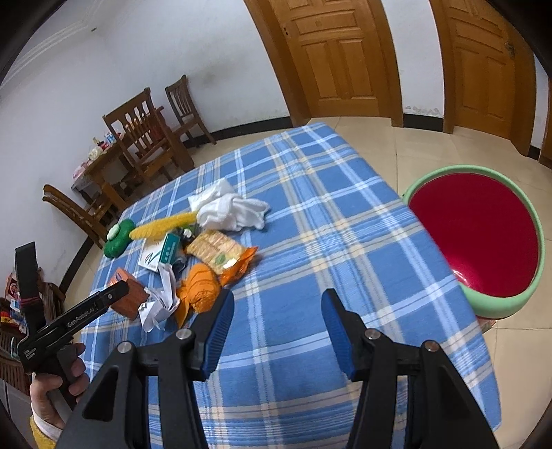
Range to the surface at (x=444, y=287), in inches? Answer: 5.2 inches.
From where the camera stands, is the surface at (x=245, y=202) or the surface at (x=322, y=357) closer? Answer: The surface at (x=322, y=357).
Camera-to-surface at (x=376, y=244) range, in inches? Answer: 7.2 inches.
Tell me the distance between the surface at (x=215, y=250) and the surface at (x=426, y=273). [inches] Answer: 8.2 inches.
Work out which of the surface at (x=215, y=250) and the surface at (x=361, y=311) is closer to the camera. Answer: The surface at (x=361, y=311).
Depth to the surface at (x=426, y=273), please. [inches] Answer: 5.8 inches.
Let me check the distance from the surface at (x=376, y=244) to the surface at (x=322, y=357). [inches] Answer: 4.4 inches.
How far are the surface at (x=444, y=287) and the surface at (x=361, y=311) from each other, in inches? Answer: 3.0 inches.
